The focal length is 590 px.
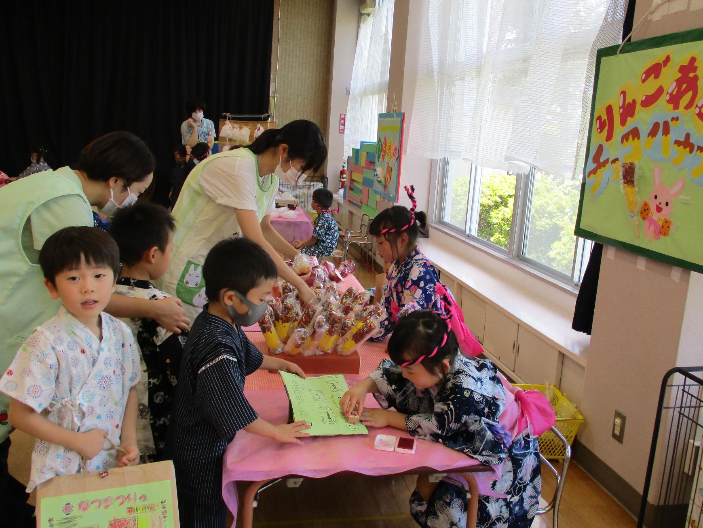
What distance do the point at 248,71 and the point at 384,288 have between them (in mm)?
7694

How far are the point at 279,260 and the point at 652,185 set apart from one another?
1.48 meters

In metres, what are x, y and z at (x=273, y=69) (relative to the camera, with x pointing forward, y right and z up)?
(9.56, -1.25, 3.14)

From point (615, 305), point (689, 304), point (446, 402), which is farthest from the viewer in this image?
point (615, 305)

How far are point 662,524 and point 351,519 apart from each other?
1.22m

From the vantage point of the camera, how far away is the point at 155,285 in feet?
7.79

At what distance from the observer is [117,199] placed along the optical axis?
1838 mm

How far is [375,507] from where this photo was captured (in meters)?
2.34

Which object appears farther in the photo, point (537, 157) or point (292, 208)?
point (292, 208)

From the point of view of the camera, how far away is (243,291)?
5.15ft

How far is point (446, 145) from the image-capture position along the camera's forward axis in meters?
4.56

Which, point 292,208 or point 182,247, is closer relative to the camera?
point 182,247

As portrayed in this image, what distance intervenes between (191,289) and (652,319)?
70.9 inches

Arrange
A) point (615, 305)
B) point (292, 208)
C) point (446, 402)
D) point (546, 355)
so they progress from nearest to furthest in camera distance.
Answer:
point (446, 402) → point (615, 305) → point (546, 355) → point (292, 208)

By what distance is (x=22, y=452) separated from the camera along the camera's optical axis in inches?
103

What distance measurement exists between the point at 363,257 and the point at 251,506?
223 inches

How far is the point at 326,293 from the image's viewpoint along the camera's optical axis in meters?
2.25

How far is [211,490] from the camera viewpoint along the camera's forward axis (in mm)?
1589

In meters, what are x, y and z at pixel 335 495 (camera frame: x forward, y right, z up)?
(2.41, -0.06, -0.95)

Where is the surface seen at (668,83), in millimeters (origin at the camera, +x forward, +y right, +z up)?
(2188, 1177, 671)

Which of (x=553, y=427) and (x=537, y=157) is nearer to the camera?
(x=553, y=427)

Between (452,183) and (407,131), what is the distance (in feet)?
2.16

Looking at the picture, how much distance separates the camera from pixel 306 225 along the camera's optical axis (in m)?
5.84
